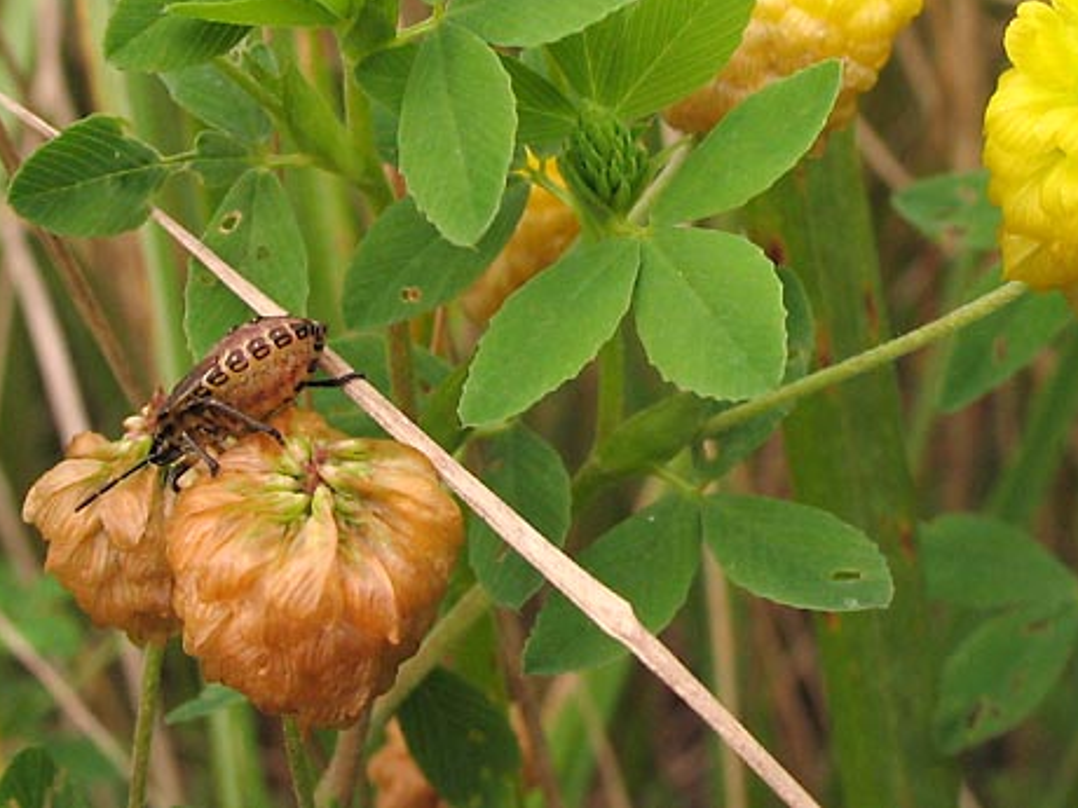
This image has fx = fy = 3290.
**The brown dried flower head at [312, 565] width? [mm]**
11 millimetres

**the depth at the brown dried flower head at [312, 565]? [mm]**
127 millimetres

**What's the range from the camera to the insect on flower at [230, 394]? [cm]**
13.5 centimetres

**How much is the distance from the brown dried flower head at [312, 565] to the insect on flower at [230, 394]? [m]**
0.010 metres

